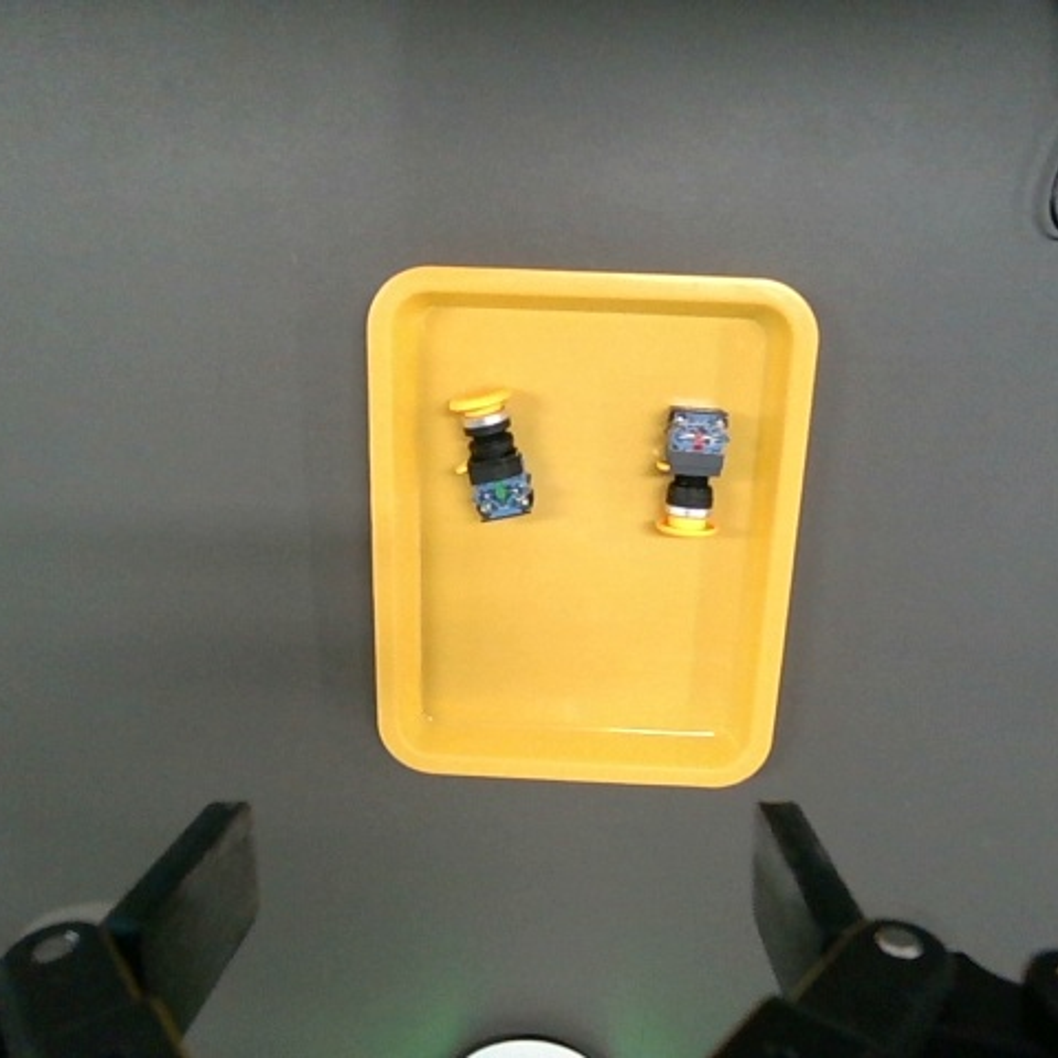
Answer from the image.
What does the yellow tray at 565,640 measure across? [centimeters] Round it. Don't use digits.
Twenty-six centimetres
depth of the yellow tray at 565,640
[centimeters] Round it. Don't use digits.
Fifty-eight centimetres
